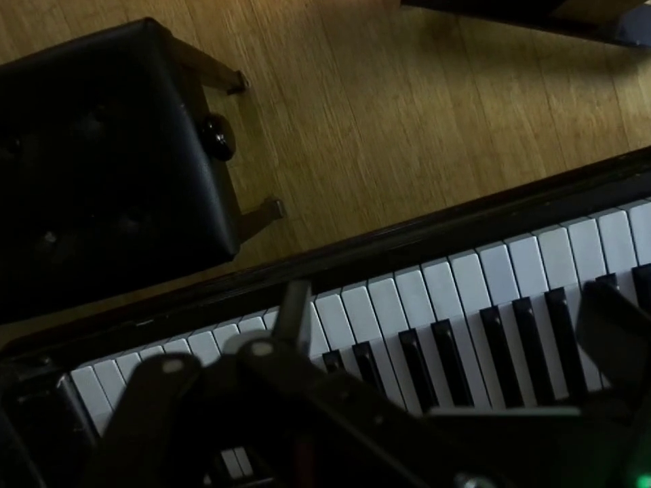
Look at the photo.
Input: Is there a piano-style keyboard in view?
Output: Yes, there is.
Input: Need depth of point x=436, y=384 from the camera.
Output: About 16.7 inches.
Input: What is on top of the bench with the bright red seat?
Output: The seat is black, not red, and nothing is on it.
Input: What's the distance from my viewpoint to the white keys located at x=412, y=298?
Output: About 16.2 inches.
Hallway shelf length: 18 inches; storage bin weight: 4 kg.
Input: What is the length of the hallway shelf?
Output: The hallway shelf is 18 inches long.
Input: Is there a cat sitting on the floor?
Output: No, there isn't.
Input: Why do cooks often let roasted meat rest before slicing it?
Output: Resting helps the meat hold on to its juices when it is cut.
